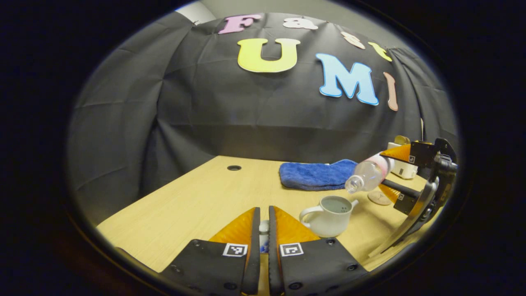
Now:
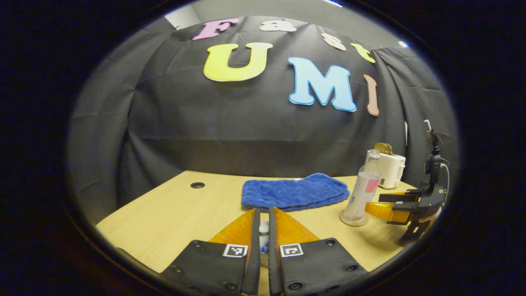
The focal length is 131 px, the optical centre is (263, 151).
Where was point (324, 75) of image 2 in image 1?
[349, 71]
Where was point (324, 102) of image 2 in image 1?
[350, 96]
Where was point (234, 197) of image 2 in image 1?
[273, 177]
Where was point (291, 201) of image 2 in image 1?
[327, 180]
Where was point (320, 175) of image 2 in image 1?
[348, 161]
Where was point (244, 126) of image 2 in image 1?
[280, 114]
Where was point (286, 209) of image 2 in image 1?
[322, 188]
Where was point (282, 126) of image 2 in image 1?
[314, 115]
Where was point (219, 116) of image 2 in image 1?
[256, 104]
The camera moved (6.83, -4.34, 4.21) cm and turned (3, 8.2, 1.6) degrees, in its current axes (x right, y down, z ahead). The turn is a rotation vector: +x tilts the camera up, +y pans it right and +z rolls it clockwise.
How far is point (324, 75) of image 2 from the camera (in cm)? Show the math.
Match in image 1: (349, 71)
Lens distortion: too large to triangulate
Estimated depth: about 53.7 cm
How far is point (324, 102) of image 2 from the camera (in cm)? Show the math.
Match in image 1: (350, 96)
Lens distortion: too large to triangulate
Estimated depth: about 55.8 cm
